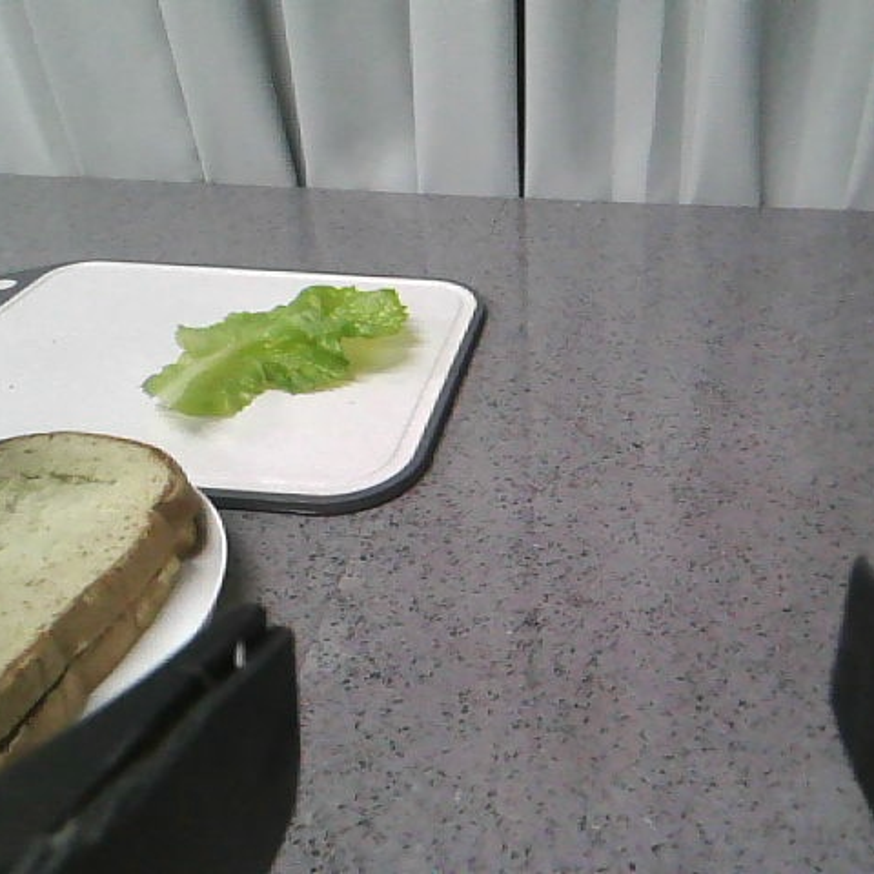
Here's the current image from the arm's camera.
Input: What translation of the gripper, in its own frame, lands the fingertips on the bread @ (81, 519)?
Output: Using the gripper's own axes, the move from the fingertips to the bread @ (81, 519) is 18.4 cm to the left, 9.1 cm down and 21.6 cm forward.
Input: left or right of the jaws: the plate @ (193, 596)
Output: Left.
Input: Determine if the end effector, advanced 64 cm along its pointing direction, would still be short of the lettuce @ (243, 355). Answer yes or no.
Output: no
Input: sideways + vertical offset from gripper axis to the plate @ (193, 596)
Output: To center the plate @ (193, 596) on the tool axis, the gripper moves 14.3 cm to the left and 12.2 cm down.
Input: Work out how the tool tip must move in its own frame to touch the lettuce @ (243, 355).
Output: Move 17.1 cm to the left, 7.2 cm down and 37.7 cm forward.
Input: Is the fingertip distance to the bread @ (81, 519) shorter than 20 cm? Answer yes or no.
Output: no
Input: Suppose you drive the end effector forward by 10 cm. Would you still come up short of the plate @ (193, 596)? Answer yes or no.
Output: yes
